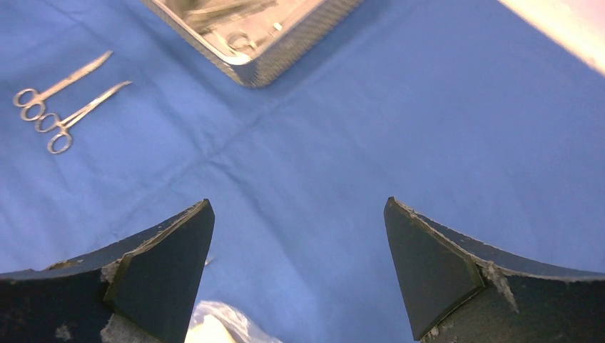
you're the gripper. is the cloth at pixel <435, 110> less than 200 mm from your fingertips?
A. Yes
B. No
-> B
